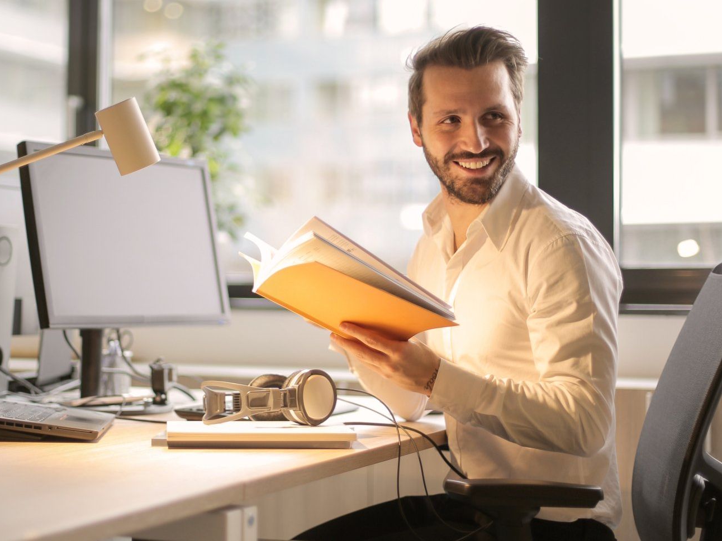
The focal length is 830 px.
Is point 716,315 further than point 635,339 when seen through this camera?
No

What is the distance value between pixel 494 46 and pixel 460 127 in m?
0.17

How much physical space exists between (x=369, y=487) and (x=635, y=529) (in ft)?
2.23

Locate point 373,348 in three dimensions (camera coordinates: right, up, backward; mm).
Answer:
(19, -127, -1342)

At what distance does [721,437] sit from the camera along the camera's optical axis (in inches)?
77.1

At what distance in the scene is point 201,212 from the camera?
189cm

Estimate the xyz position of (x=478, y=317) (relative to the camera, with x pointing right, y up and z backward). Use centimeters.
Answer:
(22, -9, -156)

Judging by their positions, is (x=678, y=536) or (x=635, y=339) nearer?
(x=678, y=536)

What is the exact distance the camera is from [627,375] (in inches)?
92.8

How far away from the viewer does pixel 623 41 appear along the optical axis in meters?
2.49

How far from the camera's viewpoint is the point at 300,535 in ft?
4.85

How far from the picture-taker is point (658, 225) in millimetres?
2463

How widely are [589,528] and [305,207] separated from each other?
173 cm

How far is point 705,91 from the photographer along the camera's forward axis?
2454mm

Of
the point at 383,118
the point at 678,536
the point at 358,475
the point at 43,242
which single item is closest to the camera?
the point at 678,536

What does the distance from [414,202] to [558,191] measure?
19.5 inches

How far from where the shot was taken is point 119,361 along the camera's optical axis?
204 cm

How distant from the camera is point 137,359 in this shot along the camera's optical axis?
2.86 m

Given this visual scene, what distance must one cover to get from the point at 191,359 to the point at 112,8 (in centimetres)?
141

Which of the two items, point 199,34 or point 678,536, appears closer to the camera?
point 678,536

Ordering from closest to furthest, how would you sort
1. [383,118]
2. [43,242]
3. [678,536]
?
[678,536], [43,242], [383,118]

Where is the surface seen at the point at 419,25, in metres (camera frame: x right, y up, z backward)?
(0.19, 0.81, -2.76)

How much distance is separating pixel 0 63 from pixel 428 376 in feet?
8.90
